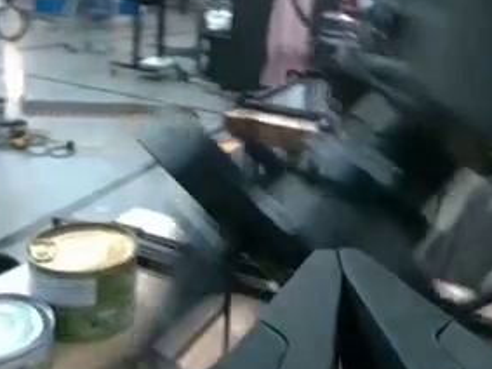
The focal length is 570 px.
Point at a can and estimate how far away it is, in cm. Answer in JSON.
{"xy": [80, 253], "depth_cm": 44.3}
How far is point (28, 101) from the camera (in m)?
4.365
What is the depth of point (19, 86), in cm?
443.8
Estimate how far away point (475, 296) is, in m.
0.702
